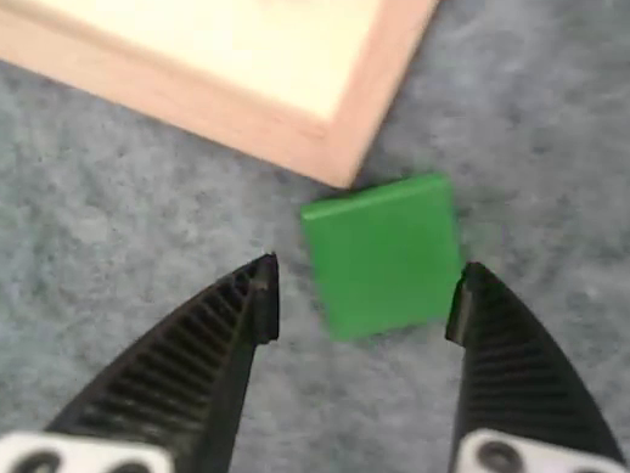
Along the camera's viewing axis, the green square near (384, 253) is 13 centimetres out.
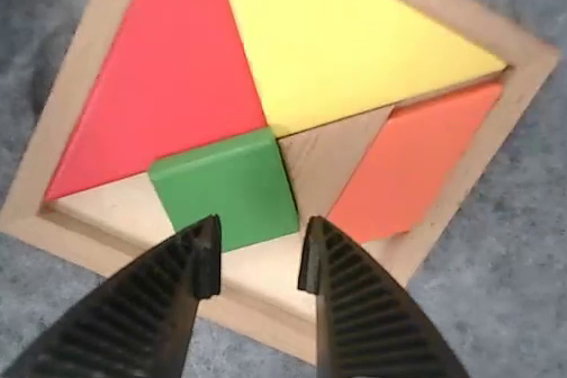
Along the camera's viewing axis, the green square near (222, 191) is 15 centimetres out.
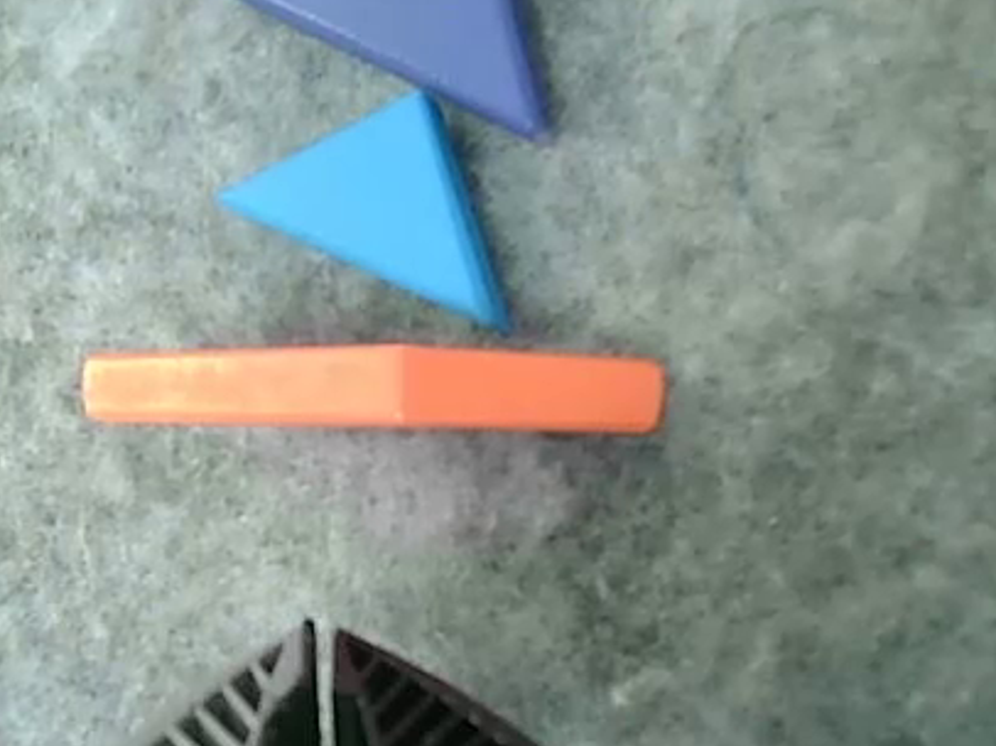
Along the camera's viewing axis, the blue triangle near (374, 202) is 17 centimetres out.
